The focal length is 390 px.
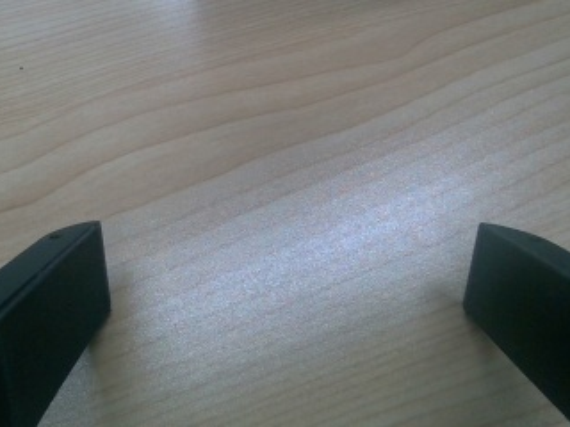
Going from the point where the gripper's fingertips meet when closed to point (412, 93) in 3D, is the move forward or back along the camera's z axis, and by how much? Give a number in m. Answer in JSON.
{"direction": "forward", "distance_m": 0.023}

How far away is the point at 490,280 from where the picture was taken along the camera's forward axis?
0.08m

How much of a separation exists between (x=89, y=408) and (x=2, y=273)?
0.144ft

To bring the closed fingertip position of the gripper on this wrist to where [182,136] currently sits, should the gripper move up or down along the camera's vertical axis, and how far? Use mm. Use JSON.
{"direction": "up", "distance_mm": 32}

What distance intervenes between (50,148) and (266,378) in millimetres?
95

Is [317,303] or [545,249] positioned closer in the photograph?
[545,249]

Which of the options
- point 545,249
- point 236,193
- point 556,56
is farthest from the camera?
point 556,56

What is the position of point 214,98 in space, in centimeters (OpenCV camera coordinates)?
(-2.4, -3.9, 12.9)

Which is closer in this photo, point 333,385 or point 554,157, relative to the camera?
point 333,385

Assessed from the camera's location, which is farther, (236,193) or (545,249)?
(236,193)

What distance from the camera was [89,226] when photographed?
7.9cm

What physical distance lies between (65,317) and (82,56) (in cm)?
10.8

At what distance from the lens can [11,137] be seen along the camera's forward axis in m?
0.12

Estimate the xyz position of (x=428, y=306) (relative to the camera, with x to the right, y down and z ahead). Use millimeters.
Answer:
(37, 24, 104)

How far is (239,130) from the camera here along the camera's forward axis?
0.12 metres

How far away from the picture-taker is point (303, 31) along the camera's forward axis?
0.484ft

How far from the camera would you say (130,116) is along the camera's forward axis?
4.86 inches

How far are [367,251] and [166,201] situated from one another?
0.06m

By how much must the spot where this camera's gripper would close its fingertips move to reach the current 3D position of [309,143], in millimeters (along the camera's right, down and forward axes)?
(7, -30, 10)

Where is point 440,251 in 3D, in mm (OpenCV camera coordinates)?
(43, 11, 111)

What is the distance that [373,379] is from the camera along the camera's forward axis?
0.312 feet

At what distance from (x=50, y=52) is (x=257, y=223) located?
103mm

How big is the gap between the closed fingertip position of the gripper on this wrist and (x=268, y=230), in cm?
0.7

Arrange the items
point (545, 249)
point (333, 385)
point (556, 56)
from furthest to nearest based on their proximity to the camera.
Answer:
point (556, 56), point (333, 385), point (545, 249)

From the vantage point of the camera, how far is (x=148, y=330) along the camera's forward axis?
95 mm

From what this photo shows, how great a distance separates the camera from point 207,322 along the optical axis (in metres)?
0.10

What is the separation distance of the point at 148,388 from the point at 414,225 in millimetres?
83
